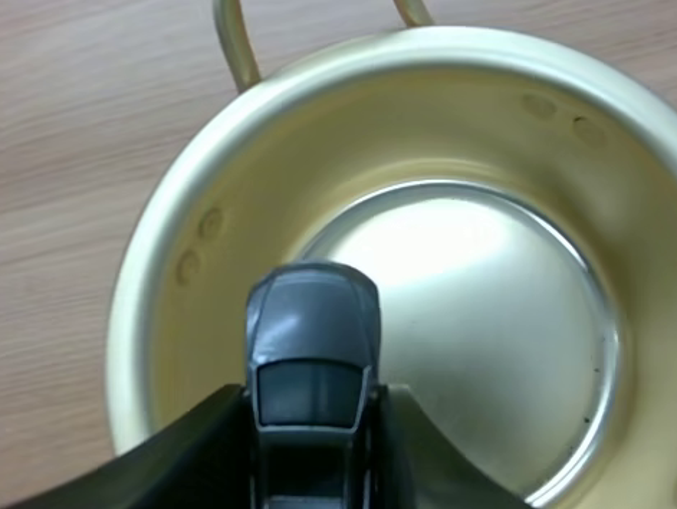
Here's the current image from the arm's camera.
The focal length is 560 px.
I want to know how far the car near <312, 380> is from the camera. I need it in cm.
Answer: Approx. 10 cm
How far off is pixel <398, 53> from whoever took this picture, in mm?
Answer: Approx. 148 mm
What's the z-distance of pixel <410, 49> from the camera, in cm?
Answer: Approx. 15 cm
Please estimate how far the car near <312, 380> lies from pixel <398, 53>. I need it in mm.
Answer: Approx. 91 mm
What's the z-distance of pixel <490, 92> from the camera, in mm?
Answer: Approx. 157 mm
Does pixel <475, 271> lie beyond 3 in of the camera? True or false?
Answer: True
